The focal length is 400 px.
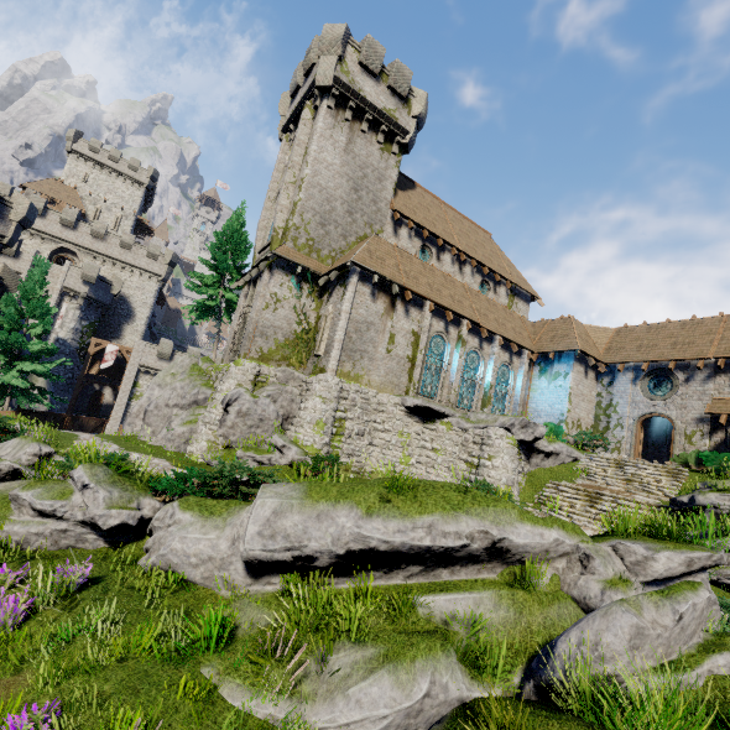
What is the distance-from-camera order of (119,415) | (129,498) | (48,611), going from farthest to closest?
(119,415)
(129,498)
(48,611)

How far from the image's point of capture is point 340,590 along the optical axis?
26.4 feet

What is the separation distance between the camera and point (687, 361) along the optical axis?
74.5 feet

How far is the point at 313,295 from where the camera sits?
871 inches

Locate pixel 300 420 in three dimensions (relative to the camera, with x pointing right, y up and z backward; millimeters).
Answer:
(-2888, -2441, -17403)

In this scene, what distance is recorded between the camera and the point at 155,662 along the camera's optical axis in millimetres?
6051

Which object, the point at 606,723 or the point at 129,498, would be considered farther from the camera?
the point at 129,498

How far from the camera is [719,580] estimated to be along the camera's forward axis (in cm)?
1141

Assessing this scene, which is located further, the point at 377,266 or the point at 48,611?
the point at 377,266

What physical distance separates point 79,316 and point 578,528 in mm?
49813

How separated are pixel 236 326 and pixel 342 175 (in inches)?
427

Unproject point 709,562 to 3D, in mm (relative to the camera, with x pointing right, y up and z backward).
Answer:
(6393, -3670, -7414)

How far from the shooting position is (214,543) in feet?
28.5

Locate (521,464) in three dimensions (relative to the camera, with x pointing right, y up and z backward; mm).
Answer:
(7417, -4742, -18875)

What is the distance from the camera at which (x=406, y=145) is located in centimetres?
2590

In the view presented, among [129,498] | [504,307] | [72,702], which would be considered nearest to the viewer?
[72,702]

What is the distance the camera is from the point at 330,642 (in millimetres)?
6427

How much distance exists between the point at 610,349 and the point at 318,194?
21.2 metres

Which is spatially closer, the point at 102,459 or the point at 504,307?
the point at 102,459

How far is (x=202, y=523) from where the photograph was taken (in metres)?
8.96

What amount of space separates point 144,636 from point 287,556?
263 centimetres

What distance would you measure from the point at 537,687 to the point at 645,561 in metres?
3.43

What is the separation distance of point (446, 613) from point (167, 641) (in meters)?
4.85
